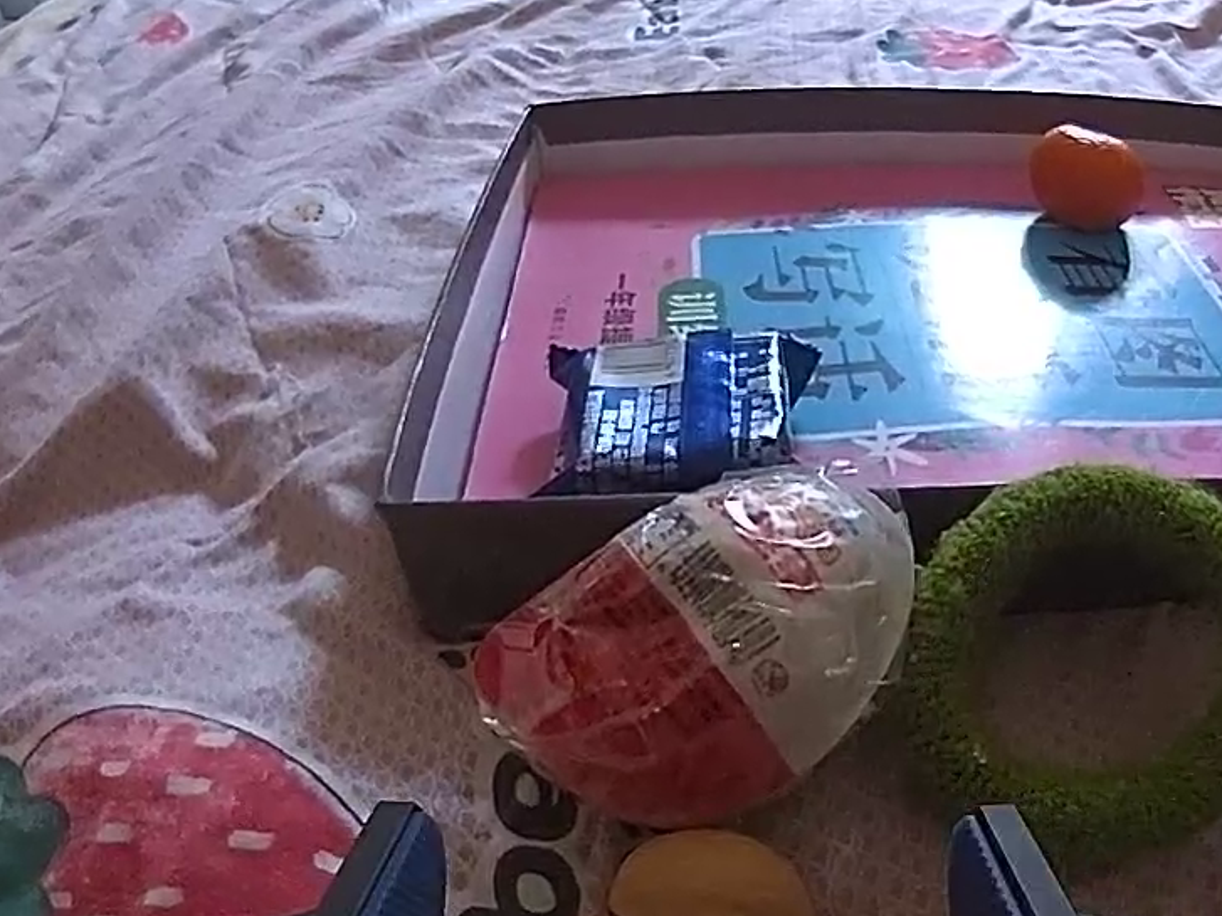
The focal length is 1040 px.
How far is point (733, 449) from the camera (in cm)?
21.5
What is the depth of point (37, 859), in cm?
17.6
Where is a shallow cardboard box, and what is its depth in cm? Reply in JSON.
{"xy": [473, 273], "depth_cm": 28.7}
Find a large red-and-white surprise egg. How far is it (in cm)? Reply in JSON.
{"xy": [698, 658], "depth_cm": 15.9}
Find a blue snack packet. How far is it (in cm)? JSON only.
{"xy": [679, 400], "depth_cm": 22.9}
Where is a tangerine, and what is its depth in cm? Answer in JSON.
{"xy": [1083, 170], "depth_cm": 32.2}
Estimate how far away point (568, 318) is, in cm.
30.5
